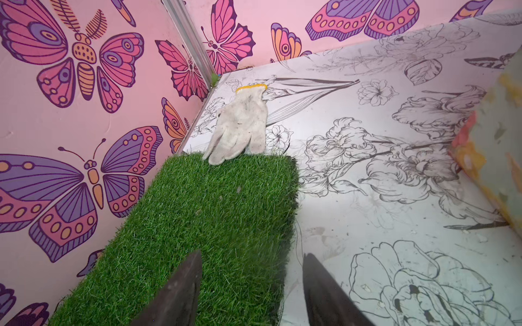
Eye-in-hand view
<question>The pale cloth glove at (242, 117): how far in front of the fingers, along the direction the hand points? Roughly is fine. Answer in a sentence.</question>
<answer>In the pointing direction, the distance still to close between the jaws and the pale cloth glove at (242, 117) is 12 inches.</answer>
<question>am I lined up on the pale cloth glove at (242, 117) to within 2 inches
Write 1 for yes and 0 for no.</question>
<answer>1</answer>
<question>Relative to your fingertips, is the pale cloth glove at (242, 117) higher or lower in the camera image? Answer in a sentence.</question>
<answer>In the camera image, the pale cloth glove at (242, 117) appears higher than the fingertips.</answer>
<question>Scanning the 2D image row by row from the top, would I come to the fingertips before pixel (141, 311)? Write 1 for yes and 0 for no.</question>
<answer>1.</answer>
